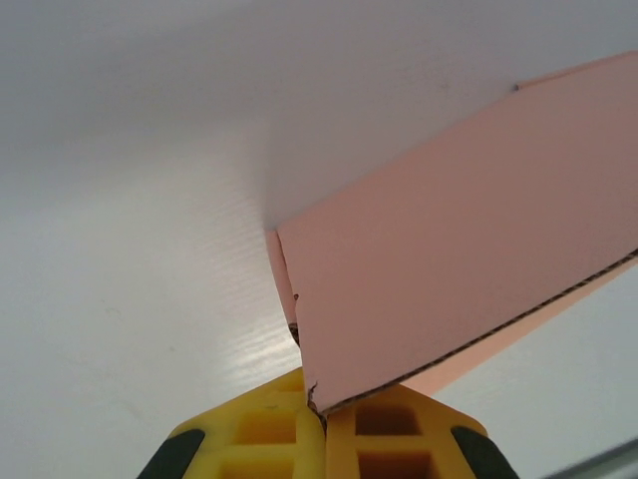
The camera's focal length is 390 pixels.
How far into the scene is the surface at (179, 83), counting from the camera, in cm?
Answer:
17.2 centimetres
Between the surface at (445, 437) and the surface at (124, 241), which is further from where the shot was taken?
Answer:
The surface at (124, 241)
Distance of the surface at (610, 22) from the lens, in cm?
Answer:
19.8 centimetres
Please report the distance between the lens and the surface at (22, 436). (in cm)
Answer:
19.3 centimetres
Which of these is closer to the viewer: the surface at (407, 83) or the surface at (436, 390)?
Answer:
The surface at (407, 83)
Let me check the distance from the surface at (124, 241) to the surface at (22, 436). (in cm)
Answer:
11.2 centimetres
